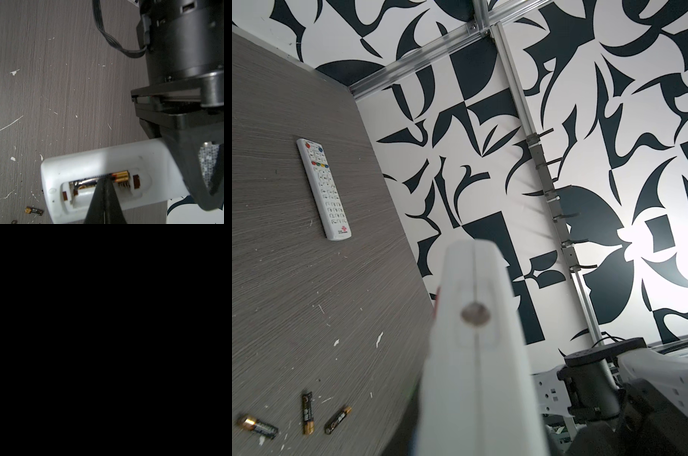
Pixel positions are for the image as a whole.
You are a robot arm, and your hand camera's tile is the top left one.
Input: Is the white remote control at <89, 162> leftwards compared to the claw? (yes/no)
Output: yes
